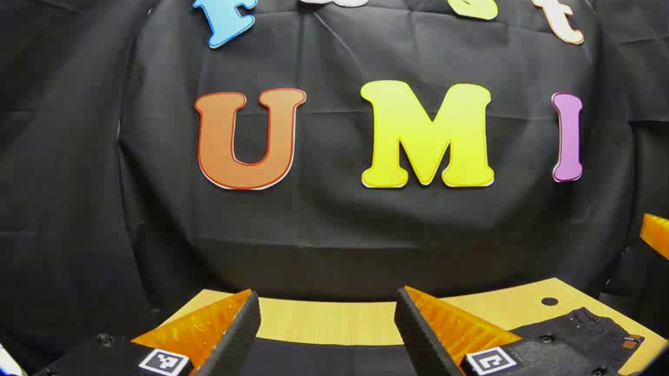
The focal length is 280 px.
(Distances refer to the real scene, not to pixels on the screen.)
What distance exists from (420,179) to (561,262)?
0.619 meters

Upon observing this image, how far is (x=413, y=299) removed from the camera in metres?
0.128

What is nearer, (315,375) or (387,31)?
(315,375)

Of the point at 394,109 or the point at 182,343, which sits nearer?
the point at 182,343

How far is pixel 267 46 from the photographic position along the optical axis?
67.2 cm

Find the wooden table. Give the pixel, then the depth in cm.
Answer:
(316, 319), 54.9 cm

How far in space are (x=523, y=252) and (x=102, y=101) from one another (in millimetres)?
1364

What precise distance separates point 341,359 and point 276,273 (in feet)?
1.173

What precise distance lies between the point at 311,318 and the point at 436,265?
350 millimetres

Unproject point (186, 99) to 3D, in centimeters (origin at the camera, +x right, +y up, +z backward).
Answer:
(-42.7, 28.8, -68.3)

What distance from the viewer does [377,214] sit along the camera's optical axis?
0.656 metres

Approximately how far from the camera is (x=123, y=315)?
580mm

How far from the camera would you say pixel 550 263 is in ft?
2.158

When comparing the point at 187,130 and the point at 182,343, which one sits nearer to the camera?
the point at 182,343

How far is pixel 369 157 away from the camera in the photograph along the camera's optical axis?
663mm

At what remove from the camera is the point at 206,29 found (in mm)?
682

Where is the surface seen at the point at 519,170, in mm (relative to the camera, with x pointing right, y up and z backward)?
(499, 49, -628)

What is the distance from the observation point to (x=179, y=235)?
0.701 meters
